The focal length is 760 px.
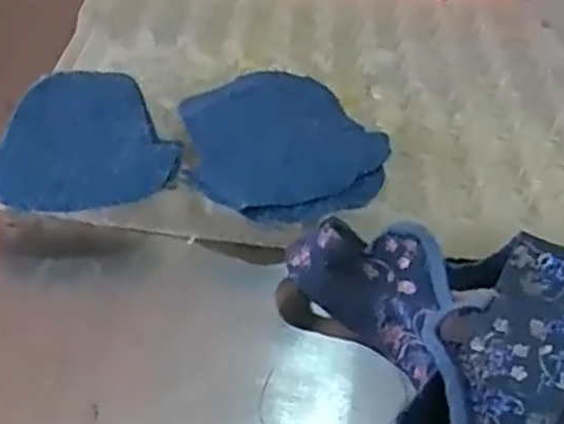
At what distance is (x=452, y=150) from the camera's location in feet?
1.943

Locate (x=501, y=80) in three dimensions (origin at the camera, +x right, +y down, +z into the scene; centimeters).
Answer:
(19.8, -11.8, 68.7)

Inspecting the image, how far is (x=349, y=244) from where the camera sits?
459 millimetres

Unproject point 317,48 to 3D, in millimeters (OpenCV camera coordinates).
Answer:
(33, -151, 702)

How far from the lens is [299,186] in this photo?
0.505 metres

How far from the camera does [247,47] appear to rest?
696 millimetres

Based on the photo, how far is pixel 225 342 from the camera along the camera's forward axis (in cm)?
45.8

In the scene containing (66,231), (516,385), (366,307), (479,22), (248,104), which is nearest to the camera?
(516,385)

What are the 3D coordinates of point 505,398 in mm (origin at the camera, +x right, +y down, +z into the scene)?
(104, 87, 358)

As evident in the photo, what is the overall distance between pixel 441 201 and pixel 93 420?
28.2cm

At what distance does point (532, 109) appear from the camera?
25.56 inches

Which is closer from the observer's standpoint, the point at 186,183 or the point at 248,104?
the point at 186,183

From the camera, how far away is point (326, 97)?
61.8 centimetres

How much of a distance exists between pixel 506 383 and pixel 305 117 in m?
0.272

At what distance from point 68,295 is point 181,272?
75mm

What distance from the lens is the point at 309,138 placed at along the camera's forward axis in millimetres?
548

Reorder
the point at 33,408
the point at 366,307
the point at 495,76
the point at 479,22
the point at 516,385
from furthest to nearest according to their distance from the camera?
the point at 479,22 → the point at 495,76 → the point at 366,307 → the point at 33,408 → the point at 516,385

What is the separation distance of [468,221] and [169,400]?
24.5 cm

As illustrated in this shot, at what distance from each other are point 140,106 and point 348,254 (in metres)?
0.214

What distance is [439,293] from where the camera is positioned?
1.446 feet

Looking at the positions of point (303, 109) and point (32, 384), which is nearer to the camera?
point (32, 384)

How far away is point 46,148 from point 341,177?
0.202m

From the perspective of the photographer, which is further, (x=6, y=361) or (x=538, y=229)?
(x=538, y=229)
